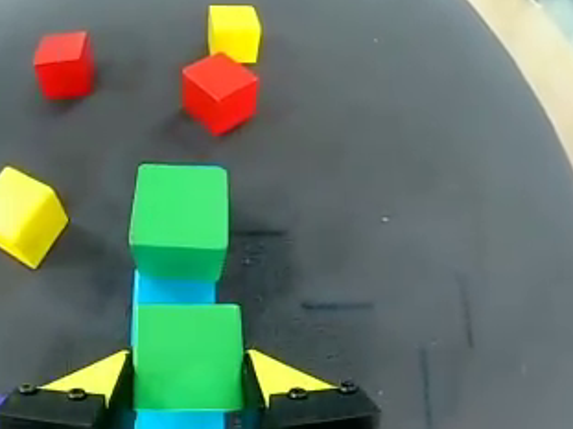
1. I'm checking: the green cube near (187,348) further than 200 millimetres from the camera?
no
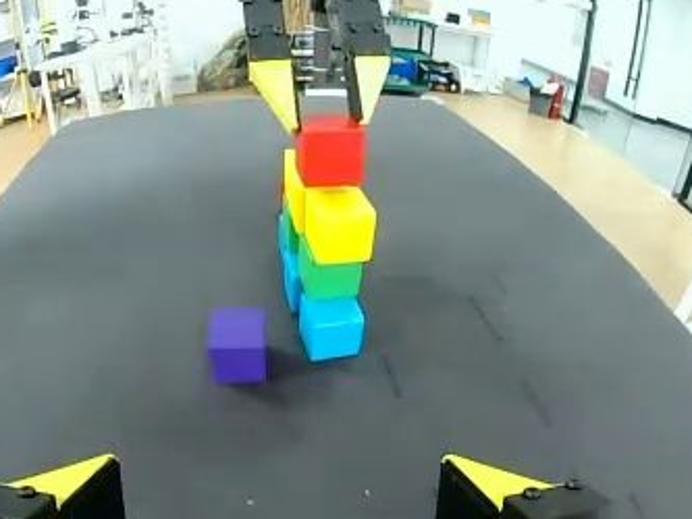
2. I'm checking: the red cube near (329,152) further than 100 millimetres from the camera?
yes
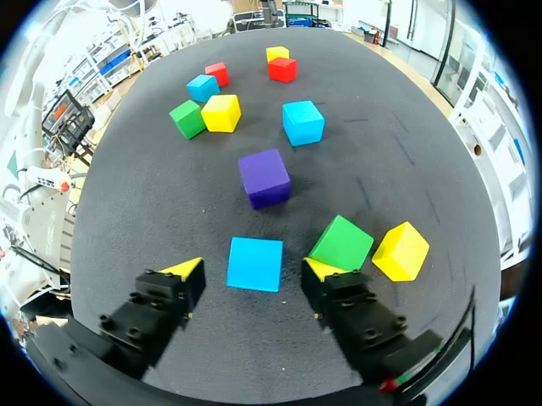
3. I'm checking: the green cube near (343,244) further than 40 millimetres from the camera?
yes
